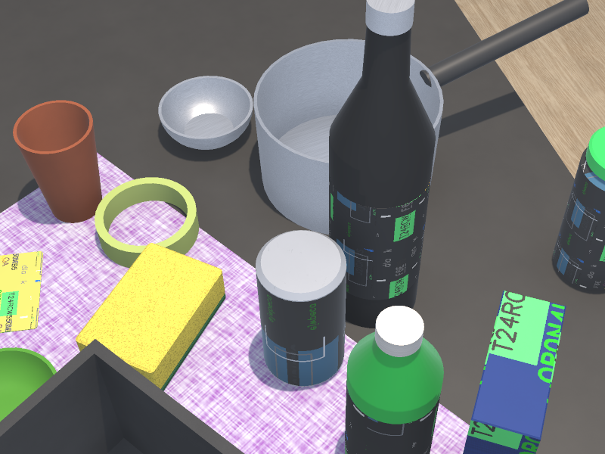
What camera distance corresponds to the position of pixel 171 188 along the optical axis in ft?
2.762

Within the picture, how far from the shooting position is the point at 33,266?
0.812 m

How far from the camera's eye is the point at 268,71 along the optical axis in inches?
33.06

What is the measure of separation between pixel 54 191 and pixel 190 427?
322 mm

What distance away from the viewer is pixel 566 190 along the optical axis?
86.3 centimetres

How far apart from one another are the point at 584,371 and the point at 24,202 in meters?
0.530

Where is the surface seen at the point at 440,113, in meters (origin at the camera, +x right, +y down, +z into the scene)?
(0.121, -0.099, 0.796)

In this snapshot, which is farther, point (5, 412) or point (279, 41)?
point (279, 41)

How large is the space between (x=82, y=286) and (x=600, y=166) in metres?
0.445

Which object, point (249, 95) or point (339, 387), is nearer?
point (339, 387)

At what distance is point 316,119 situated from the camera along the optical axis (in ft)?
3.051

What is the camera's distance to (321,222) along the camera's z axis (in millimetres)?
823

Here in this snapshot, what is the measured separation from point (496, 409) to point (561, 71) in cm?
171.0

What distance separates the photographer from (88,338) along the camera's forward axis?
713 mm

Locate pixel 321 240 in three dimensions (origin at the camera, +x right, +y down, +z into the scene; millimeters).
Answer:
(14, 10, 666)

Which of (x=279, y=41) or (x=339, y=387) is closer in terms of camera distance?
(x=339, y=387)

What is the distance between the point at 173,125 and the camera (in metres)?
0.915
